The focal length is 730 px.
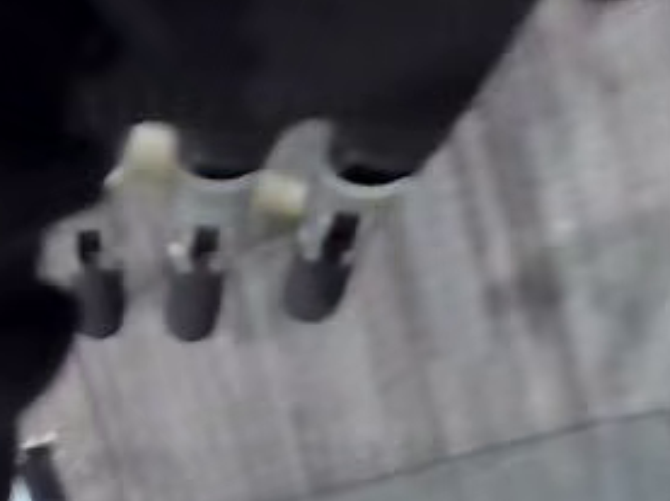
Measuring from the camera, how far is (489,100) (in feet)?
1.88

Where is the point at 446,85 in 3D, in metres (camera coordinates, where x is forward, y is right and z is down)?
(0.104, 0.013, -0.020)

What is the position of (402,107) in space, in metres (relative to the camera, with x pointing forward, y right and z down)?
(0.107, 0.008, -0.018)

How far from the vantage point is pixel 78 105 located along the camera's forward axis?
6.2cm

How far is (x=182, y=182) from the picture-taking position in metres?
0.15

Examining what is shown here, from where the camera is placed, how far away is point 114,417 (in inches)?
27.43

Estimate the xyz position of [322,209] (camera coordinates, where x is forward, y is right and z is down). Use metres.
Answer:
(0.155, -0.003, -0.008)

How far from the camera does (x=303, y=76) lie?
0.311ft

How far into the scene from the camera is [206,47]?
8.4cm

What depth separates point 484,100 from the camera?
57.5cm

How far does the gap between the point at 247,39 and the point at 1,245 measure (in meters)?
0.04

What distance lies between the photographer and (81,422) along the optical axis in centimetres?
70.6

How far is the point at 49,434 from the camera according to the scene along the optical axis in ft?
2.35

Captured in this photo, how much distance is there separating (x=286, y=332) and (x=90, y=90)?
0.59 metres
